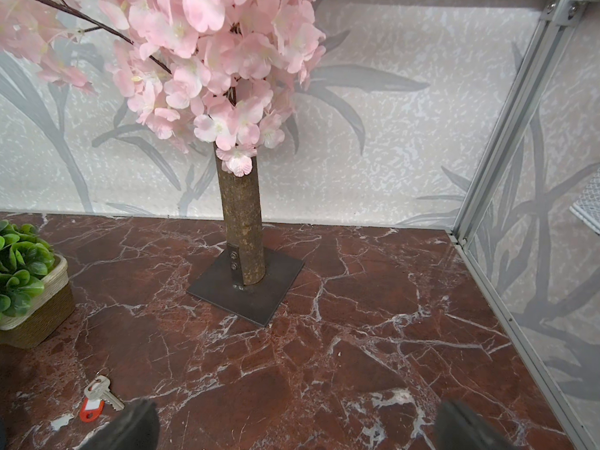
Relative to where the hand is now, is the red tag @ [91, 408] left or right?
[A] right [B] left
B
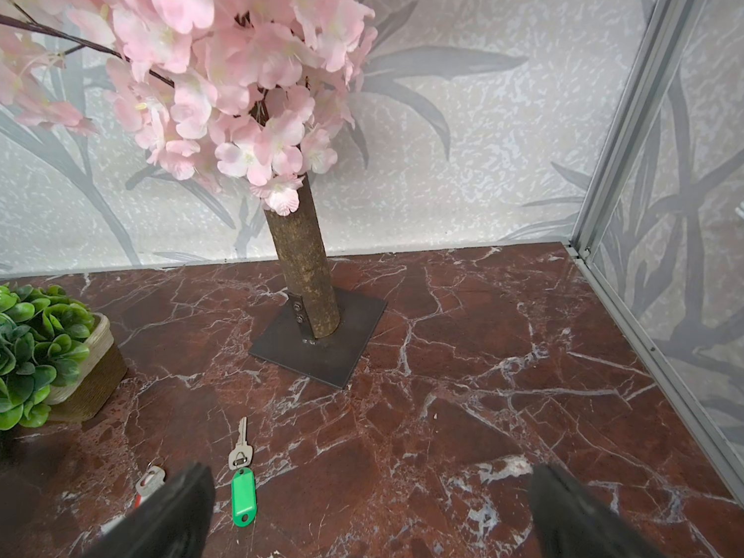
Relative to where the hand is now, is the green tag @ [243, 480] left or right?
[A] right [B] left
B
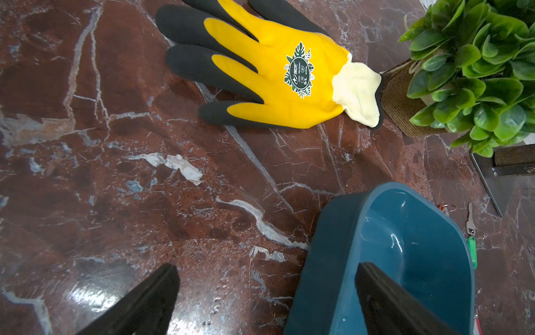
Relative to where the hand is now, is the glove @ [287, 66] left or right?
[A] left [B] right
B
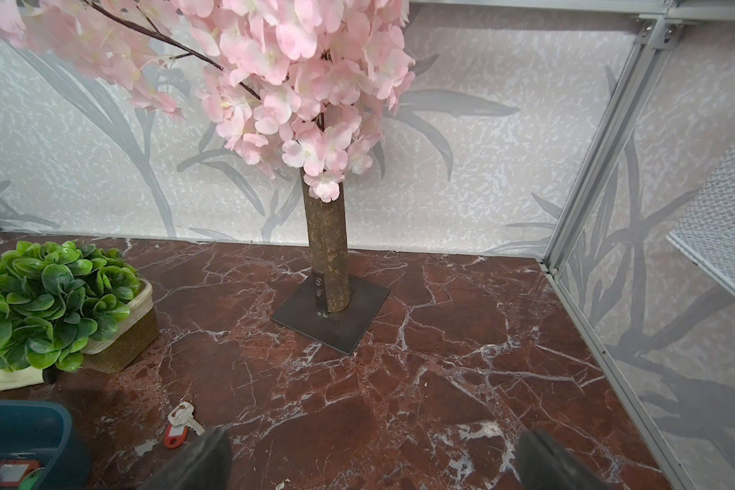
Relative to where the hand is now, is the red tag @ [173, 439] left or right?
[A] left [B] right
A
